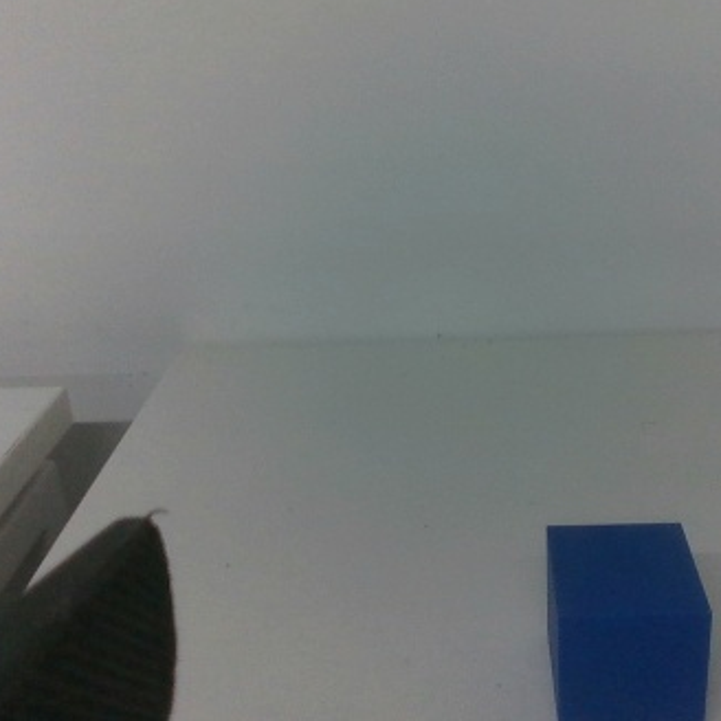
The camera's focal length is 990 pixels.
In the photo, the blue cube is found to the right of the gripper.
Only counting the approach direction, the blue cube is forward of the fingertip plane by 16 cm.
